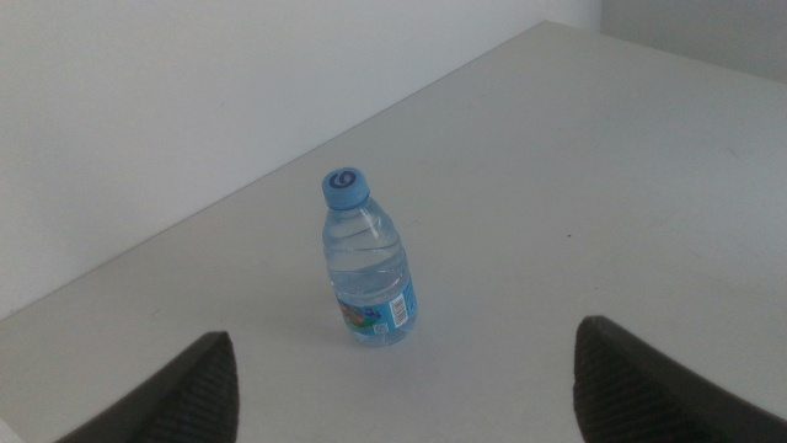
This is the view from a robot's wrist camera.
left/right shift for the bottle at x=368, y=266 (inches): left by 1
the bottle at x=368, y=266 approach depth from the fingertips (inches): 11
